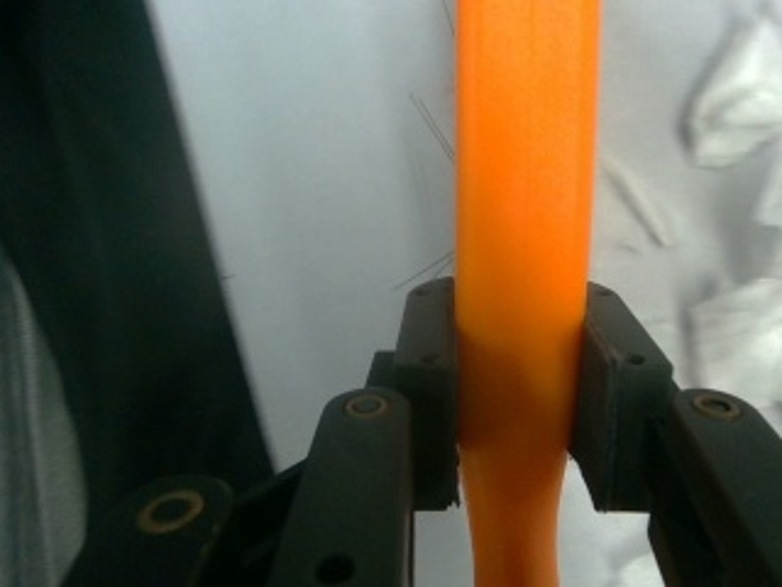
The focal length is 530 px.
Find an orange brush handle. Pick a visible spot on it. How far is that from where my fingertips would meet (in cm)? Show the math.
Where the fingertips would meet: at (503, 324), depth ~ 11.2 cm
Orange brush handle: at (529, 40), depth ~ 7.5 cm
Ahead = object depth - fingertip depth = 7.5 - 11.2 = -3.7 cm
Right of the fingertips ~ 0.1 cm
Down from the fingertips ~ -4.2 cm
Straight-line distance = sqrt(ahead**2 + right**2 + down**2) = sqrt((-3.7)**2 + 0.1**2 + (-4.2)**2) = 5.6 cm
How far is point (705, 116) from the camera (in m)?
0.151
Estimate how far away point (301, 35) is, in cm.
16.3
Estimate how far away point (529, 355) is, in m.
0.086
